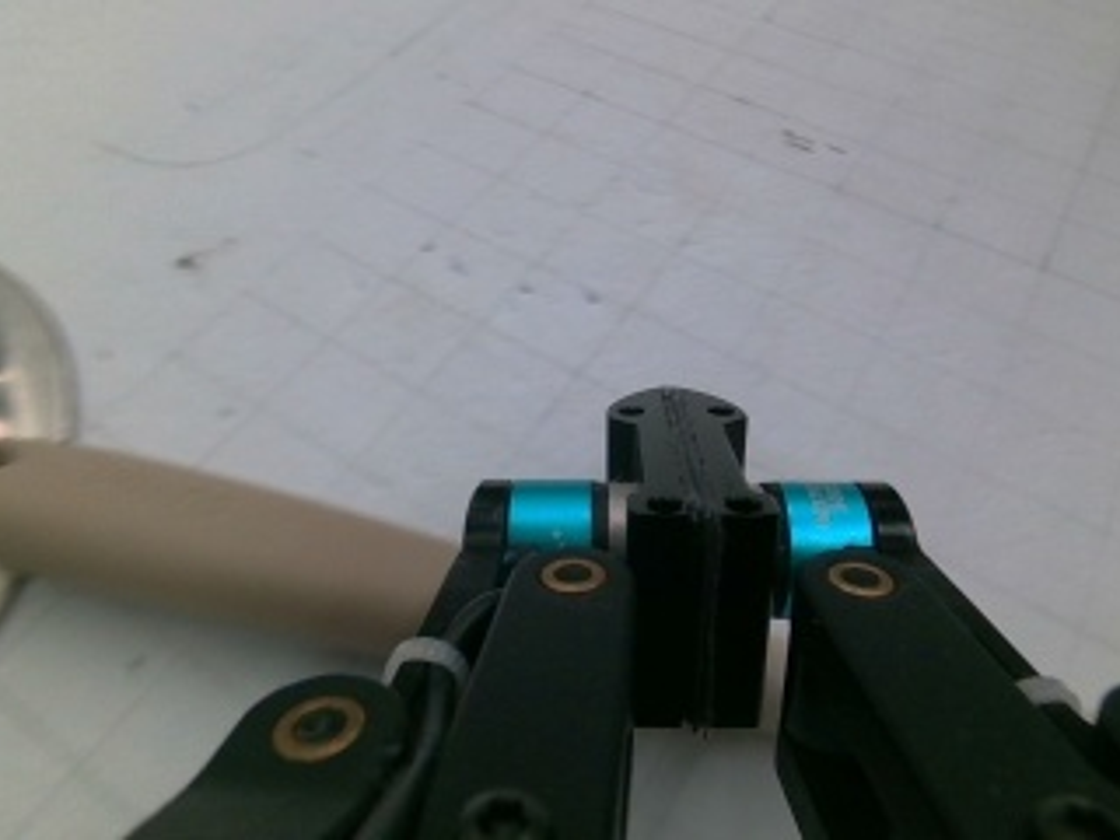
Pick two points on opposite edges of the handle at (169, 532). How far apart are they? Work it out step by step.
Real span ~ 2.1 cm
Endpoints: (154, 599), (185, 470)
Apparent span = sqrt((185 - 154)**2 + (599 - 470)**2) = 133 px
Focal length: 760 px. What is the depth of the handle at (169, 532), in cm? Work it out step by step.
Distance = focal length * real span / apparent span = 760 * 2.1 / 133 = 12.0 cm
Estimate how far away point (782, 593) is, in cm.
7.6
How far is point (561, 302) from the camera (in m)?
0.160
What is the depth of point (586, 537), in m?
0.077
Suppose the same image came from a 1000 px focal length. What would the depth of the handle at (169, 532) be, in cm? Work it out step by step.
Distance = focal length * real span / apparent span = 1000 * 2.1 / 133 = 15.8 cm
